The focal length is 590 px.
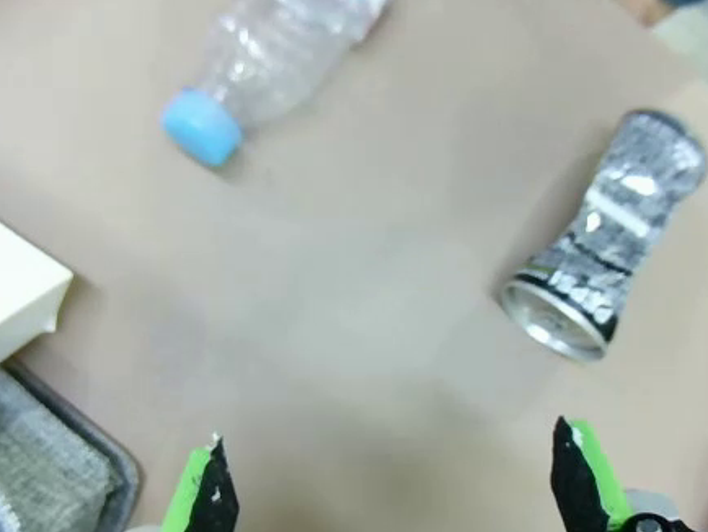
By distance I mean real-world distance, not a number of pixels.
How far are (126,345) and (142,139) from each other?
97 millimetres

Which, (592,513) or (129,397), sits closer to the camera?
(592,513)

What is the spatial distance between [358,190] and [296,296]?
0.054 m

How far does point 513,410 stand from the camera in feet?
0.794

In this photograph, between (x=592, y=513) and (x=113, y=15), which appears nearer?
(x=592, y=513)

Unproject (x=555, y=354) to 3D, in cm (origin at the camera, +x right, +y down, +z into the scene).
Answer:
(8.8, 3.8, 24.7)

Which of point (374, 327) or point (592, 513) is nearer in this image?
point (592, 513)

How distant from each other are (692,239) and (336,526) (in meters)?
0.212

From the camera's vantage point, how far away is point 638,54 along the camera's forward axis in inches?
10.73

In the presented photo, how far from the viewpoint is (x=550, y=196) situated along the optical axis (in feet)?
0.851

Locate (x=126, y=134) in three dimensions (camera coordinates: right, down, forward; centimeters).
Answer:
(-10.9, -6.4, 26.8)

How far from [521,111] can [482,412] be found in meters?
0.139

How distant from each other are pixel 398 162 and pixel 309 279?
6.6cm

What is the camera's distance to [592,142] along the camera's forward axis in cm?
26.4

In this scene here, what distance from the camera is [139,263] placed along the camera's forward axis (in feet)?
0.835

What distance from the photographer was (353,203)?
26.0cm

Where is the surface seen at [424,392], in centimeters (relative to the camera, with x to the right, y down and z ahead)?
(3.0, 5.2, 24.3)

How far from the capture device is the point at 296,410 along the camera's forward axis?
0.241 m

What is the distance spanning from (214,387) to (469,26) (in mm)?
207

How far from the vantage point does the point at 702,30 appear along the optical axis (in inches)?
49.67

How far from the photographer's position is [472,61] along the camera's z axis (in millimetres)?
272
